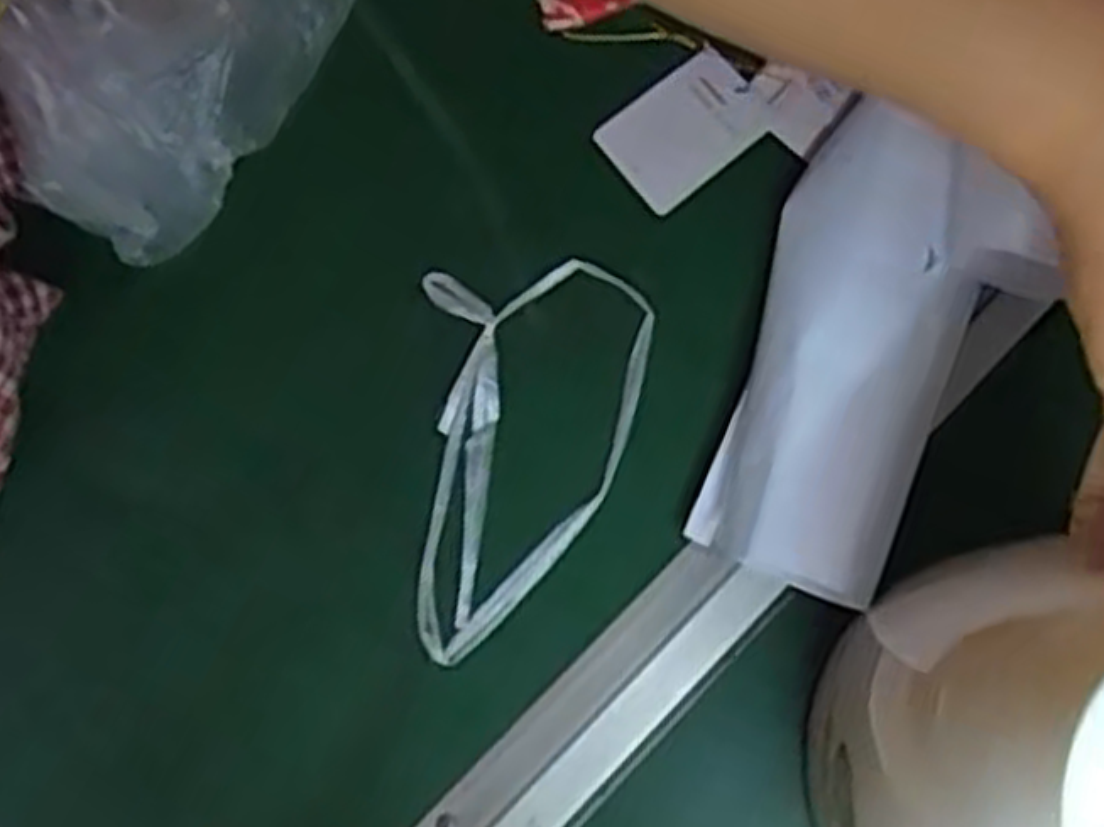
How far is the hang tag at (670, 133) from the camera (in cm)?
55.3
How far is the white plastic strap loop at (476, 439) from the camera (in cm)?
51.4
